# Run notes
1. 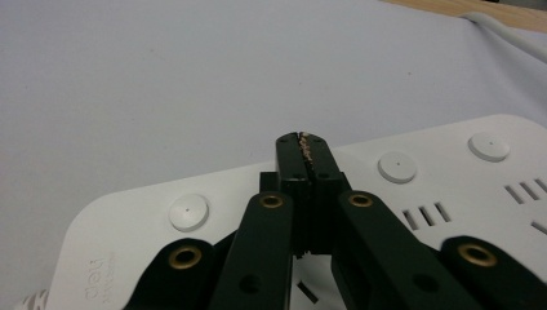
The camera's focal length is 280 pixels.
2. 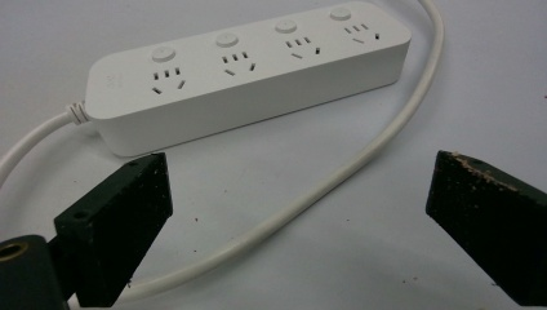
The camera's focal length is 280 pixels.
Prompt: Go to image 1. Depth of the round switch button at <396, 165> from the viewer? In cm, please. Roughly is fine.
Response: 11

